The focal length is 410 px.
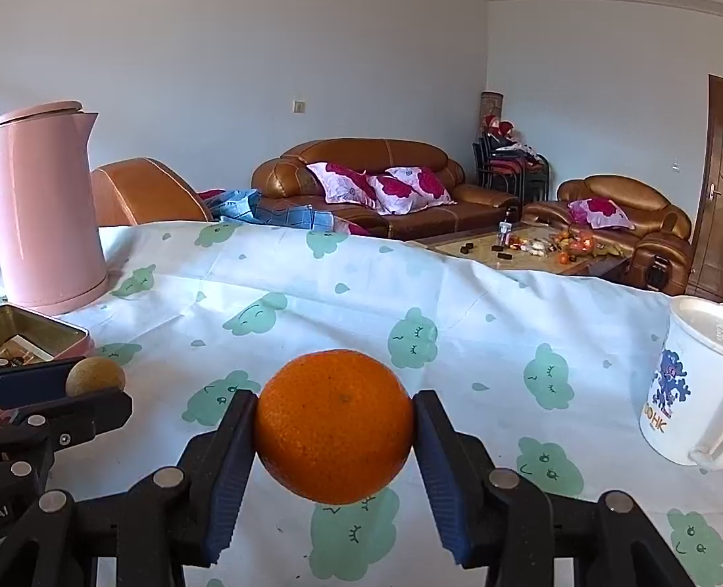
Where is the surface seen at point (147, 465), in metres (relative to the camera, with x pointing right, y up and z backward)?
(-0.121, -0.099, -0.193)

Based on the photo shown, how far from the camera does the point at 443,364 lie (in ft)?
1.047

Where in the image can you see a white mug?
(703,389)

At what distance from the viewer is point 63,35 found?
1500 millimetres

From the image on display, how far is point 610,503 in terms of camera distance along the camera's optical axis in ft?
0.208

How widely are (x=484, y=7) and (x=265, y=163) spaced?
11.437 feet

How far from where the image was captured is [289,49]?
2.532 meters

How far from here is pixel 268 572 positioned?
0.146m

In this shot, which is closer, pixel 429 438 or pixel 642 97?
pixel 429 438

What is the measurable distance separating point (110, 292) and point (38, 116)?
22.3cm

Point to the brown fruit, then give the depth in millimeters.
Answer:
(96, 374), 140 millimeters

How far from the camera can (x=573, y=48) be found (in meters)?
3.207

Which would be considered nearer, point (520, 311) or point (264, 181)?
point (520, 311)

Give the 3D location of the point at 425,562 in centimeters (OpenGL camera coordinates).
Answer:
(3.2, -12.4, -15.6)

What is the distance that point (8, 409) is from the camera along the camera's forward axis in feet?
0.385

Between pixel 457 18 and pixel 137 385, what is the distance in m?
4.602

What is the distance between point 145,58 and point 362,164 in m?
1.724

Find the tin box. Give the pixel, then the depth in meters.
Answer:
[19, 327], 0.265 meters

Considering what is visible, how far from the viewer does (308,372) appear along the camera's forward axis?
0.112m
